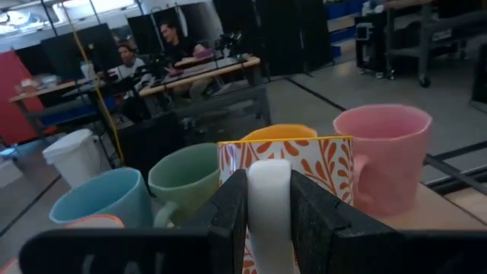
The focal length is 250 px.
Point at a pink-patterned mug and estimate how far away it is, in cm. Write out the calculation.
Location: (388, 128)
Opposite edges: (378, 104), (406, 210)
Span in the image = √((406 - 378)² + (210 - 104)²) = 110 px
Physical span ≈ 11.9 cm
Depth = focal length · physical span / span in the image = 250 · 11.9 / 110 = 27.0 cm
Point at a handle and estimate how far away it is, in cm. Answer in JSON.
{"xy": [163, 216], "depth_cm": 22.2}
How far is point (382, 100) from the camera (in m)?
2.873
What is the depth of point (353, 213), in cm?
6.7
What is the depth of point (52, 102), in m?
3.601
